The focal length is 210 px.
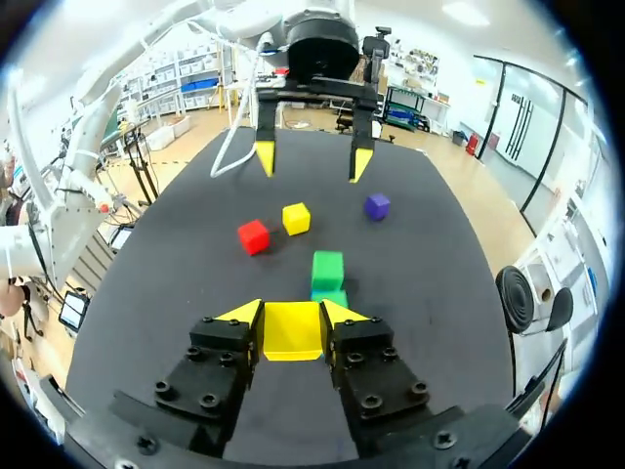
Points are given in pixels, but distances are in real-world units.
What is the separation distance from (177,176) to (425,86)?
4757 millimetres

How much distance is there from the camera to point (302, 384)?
164mm

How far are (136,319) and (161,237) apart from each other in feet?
0.469

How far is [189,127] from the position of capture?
2.836 metres

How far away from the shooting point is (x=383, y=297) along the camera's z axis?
0.237 metres

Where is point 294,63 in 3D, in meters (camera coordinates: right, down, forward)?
(-0.004, -0.156, 0.152)

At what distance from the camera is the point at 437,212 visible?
0.358m

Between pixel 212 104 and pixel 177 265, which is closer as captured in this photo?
pixel 177 265

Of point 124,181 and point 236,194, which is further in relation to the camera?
point 124,181

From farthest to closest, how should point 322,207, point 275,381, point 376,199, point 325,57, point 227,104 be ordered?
point 227,104 > point 322,207 > point 376,199 > point 275,381 > point 325,57

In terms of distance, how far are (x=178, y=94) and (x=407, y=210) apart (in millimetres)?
4678

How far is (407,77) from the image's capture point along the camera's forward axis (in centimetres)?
291.6

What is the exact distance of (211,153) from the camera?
48.3 centimetres

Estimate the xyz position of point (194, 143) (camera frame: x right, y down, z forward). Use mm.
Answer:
(-1384, -1119, 2339)

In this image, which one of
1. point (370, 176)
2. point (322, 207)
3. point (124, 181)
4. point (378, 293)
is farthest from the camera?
point (124, 181)

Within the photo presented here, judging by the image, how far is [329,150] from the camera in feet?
1.650

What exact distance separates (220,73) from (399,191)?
4353 mm

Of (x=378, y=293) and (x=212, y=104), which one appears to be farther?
(x=212, y=104)

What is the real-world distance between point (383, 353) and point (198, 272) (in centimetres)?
25.2

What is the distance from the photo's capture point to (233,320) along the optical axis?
7.6 centimetres

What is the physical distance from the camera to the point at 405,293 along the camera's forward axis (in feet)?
0.784

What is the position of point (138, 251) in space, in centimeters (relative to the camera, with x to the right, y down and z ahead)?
(-26.3, 4.0, 26.2)

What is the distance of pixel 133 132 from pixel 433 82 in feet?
16.190
